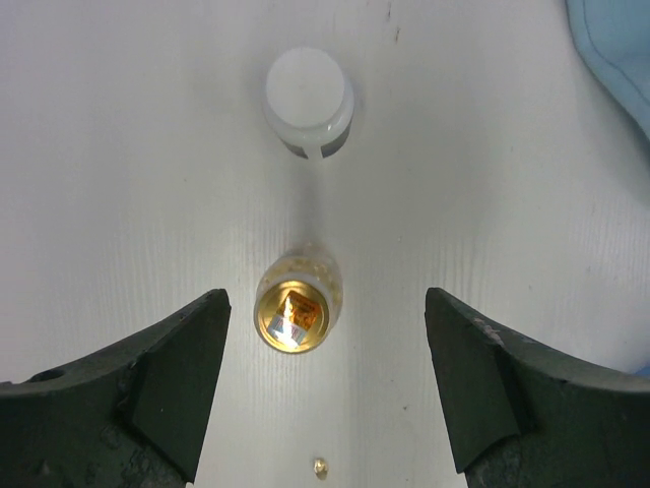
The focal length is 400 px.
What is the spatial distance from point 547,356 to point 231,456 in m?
0.292

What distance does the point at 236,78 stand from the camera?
274 mm

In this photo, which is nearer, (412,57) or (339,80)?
(339,80)

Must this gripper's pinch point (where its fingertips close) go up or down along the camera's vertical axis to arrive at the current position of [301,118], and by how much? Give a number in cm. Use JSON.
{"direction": "up", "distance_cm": 8.0}

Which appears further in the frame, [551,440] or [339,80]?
[339,80]

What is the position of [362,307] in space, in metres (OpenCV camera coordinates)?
(0.023, 0.047, 0.290)

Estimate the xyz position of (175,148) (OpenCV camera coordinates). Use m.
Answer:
(-0.111, -0.067, 0.280)

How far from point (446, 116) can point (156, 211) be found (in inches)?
8.51

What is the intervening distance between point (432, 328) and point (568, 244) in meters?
0.200

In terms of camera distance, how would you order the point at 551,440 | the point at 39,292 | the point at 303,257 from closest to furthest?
the point at 551,440
the point at 303,257
the point at 39,292

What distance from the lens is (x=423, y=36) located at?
10.58 inches

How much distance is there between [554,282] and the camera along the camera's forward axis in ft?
0.934

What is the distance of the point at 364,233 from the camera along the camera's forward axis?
284 mm

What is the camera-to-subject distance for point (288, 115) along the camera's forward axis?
0.632ft

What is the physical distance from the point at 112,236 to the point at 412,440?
0.891ft

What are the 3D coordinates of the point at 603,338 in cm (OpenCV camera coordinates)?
(20.1, 7.0, 28.8)

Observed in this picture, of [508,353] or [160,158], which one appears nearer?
[508,353]

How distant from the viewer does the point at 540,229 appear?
28.1 cm

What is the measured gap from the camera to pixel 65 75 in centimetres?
27.6

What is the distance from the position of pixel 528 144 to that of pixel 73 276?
343mm

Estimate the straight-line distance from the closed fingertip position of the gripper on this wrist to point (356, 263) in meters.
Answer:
0.139

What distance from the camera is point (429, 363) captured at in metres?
0.293

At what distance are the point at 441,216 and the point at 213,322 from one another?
0.198m

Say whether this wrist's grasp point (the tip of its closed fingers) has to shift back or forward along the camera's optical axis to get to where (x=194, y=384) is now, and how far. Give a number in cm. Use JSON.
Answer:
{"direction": "back", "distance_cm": 3.9}

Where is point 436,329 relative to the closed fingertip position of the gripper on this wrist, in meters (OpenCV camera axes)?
(0.037, 0.010, -0.017)

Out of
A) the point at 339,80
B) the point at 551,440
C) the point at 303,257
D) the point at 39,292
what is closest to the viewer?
the point at 551,440

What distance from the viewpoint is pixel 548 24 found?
0.266m
